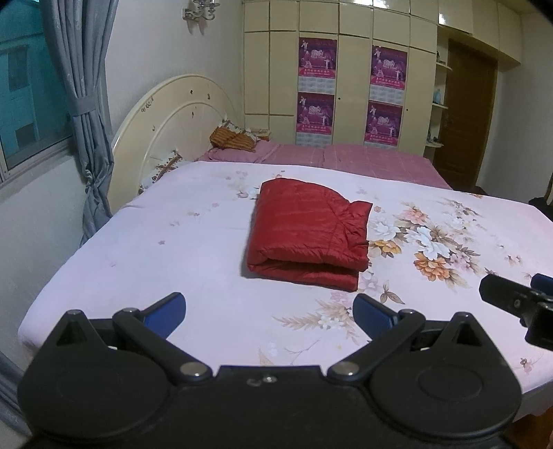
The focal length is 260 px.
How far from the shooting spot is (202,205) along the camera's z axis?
2.220 ft

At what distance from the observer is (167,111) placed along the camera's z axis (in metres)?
1.213

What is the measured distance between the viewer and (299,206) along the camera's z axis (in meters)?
0.549

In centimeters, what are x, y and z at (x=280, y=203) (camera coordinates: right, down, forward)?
(1.9, -6.8, 56.4)

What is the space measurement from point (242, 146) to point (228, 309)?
65.74 inches

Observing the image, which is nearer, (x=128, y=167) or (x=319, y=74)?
(x=128, y=167)

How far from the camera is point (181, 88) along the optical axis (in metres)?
1.277

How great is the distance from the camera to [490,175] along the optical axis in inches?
96.69

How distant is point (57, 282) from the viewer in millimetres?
396

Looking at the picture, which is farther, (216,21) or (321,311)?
(216,21)

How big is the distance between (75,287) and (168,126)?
3.707 ft

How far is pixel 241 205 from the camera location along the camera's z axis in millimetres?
677

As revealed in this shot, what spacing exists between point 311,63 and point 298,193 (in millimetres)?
2159

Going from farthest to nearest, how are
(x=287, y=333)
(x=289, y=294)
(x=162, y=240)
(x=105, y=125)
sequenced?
(x=105, y=125) → (x=162, y=240) → (x=289, y=294) → (x=287, y=333)

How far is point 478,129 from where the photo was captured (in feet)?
7.474

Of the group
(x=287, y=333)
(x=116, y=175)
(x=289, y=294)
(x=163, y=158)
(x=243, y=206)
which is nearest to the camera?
(x=287, y=333)

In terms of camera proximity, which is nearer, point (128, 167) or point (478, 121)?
point (128, 167)

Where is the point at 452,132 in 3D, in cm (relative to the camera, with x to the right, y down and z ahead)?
(222.1, -126.5, 241.7)

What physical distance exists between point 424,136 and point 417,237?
7.520ft

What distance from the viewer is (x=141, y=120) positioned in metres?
1.032

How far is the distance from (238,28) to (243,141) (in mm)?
1241

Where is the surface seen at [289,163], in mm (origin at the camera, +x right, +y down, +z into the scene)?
(126, -505, 1771)

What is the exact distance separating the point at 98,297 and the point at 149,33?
133.1 centimetres
